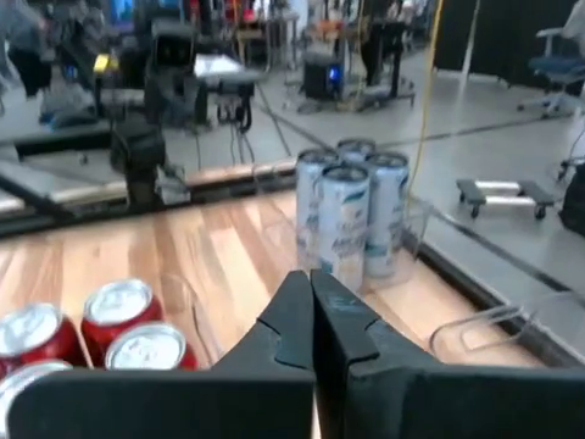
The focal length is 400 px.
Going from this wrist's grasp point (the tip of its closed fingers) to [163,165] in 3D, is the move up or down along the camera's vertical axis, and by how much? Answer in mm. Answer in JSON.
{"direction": "up", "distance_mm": 120}

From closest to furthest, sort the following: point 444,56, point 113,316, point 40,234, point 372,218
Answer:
point 113,316 < point 372,218 < point 40,234 < point 444,56

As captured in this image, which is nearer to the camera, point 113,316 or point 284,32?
point 113,316

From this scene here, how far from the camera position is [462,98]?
5332mm

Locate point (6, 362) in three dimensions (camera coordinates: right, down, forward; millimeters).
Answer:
(-200, 100, 260)

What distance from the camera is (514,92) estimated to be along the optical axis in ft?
17.794

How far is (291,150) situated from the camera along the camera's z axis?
11.665 ft

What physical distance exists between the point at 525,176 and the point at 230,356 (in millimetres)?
3531

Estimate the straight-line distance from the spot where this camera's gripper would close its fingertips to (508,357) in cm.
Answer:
41.1

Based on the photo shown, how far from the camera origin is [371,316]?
7.9cm

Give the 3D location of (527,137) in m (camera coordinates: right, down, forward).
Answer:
(2.222, -0.784, 3.924)

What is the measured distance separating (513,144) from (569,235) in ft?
5.493

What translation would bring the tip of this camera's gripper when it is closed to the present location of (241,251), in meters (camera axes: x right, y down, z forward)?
(-0.082, 0.031, 0.502)

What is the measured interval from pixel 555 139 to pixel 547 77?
1.404 metres

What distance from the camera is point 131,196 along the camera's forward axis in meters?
0.719

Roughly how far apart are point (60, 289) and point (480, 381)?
0.601m

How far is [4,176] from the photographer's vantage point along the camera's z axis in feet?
2.020

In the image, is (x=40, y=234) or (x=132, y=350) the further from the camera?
(x=40, y=234)

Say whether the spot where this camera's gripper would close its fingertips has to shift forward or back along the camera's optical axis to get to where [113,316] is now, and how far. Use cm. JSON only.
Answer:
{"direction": "forward", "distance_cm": 18.6}

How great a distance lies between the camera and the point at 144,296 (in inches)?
12.47

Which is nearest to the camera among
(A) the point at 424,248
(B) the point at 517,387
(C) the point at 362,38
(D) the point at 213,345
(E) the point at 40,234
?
(B) the point at 517,387

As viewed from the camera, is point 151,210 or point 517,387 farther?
point 151,210

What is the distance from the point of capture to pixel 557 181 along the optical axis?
9.855 ft

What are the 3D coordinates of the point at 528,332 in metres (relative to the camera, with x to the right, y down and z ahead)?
(0.254, 0.122, 0.445)

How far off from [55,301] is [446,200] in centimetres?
264.1

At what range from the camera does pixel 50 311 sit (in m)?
0.300

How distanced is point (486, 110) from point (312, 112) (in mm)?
2039
